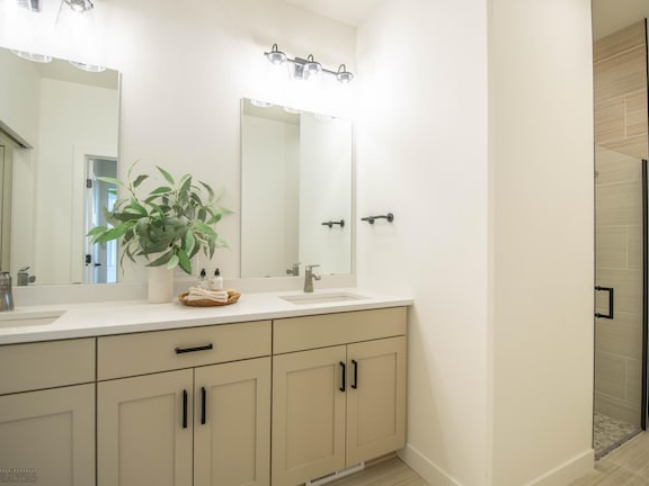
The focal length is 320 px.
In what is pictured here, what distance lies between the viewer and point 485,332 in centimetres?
137

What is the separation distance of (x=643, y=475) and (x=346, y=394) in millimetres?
1626

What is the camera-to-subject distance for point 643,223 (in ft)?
6.88

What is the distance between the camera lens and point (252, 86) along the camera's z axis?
2.03m

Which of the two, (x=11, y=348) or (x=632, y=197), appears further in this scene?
(x=632, y=197)

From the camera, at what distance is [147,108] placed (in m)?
1.76

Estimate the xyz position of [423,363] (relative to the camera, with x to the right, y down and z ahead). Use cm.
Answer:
(52, 64, 169)

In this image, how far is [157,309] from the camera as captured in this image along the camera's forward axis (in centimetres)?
147

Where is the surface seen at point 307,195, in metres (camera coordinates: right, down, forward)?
(-0.12, -0.33, 2.25)

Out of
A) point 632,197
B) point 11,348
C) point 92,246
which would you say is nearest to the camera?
point 11,348

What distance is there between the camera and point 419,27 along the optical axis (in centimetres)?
175

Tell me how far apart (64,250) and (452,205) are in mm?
1877

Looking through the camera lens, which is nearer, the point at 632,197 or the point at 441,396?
the point at 441,396

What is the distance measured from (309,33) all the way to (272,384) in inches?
86.7

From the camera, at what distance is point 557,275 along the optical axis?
157 centimetres

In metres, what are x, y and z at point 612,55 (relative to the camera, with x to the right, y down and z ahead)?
(2.09, -1.36, 2.31)

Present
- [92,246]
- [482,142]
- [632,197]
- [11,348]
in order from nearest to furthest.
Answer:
[11,348] → [482,142] → [92,246] → [632,197]

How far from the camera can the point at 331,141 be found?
2312mm

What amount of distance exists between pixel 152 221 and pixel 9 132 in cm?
74

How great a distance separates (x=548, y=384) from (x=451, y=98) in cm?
145

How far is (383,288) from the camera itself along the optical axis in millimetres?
2033

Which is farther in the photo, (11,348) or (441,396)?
(441,396)

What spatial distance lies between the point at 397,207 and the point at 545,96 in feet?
2.92
